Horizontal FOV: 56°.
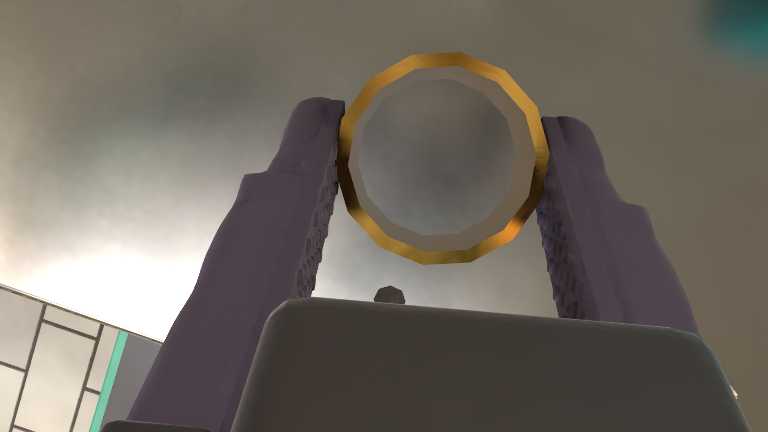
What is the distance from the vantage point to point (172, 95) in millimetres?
244

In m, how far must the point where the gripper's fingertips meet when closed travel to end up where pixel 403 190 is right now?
0.08

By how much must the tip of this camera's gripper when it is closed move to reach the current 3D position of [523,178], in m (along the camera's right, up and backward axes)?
(0.017, -0.009, 0.010)

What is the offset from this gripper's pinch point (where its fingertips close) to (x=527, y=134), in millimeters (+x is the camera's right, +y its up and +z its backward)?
(17, 0, 17)

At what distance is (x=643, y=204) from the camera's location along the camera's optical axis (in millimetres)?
244

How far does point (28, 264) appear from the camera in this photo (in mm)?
257

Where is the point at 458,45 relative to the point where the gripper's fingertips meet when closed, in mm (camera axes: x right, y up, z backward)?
(12, 38, -70)

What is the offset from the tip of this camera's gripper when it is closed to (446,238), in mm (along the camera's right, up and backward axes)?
(2, -22, -1)

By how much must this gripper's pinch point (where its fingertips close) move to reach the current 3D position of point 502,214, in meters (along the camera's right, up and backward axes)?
(0.013, -0.017, 0.006)

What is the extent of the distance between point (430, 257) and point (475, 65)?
0.04m

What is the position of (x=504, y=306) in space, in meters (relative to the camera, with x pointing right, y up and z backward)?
(0.042, -0.031, -0.252)

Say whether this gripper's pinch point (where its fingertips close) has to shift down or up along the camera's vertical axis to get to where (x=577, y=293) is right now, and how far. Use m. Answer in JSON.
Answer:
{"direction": "down", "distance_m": 0.029}

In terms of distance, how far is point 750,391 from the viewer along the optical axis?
25.3cm

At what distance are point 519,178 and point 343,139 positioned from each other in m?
0.04

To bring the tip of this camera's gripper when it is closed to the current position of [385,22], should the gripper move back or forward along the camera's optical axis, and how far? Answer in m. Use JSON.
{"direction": "forward", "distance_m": 0.070}

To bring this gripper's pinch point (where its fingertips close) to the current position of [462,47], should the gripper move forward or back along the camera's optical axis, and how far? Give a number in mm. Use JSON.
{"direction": "forward", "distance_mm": 70}

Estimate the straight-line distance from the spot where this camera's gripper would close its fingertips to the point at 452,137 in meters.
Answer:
0.08

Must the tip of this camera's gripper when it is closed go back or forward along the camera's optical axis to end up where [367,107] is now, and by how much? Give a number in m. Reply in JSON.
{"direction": "back", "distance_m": 0.018}

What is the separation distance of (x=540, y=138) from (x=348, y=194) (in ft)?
0.13

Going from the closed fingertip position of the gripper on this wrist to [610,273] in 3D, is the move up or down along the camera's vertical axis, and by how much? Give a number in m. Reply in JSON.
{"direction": "down", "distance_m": 0.026}
